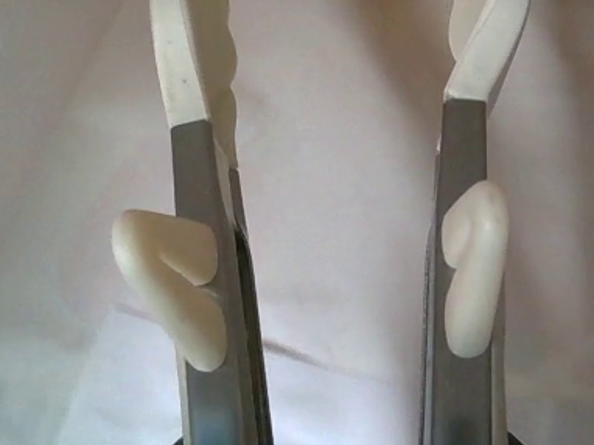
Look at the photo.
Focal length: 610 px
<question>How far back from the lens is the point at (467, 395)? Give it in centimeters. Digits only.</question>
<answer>7.7</answer>
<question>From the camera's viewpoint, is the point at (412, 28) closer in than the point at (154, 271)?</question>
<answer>No.</answer>
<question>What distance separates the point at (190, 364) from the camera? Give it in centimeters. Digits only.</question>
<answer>8.4</answer>
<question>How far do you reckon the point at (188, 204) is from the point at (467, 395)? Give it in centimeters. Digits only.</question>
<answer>4.8</answer>
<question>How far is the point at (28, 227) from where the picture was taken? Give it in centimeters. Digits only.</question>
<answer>23.9</answer>
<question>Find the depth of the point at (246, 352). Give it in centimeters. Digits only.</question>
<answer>8.5</answer>
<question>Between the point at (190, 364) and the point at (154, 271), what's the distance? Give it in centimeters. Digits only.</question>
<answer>1.5</answer>
